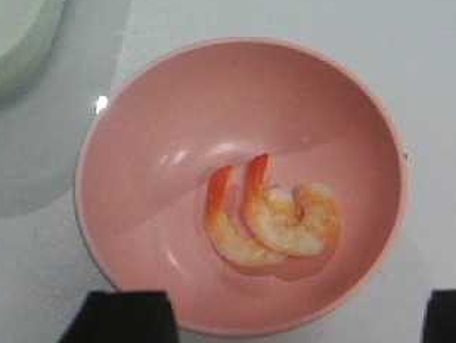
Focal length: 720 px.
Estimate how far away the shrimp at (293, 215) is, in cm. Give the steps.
Actual span: about 4.9 cm
Opposite edges: (245, 189), (337, 239)
Span in pixels = sqrt((337 - 245)^2 + (239 - 189)^2) = 105 px
Distance from the camera = focal length * actual span / span in pixels = 720 * 4.9 / 105 = 33.6 cm
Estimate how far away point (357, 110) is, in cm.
32.7
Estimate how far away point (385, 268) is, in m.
0.343
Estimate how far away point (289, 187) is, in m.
0.348
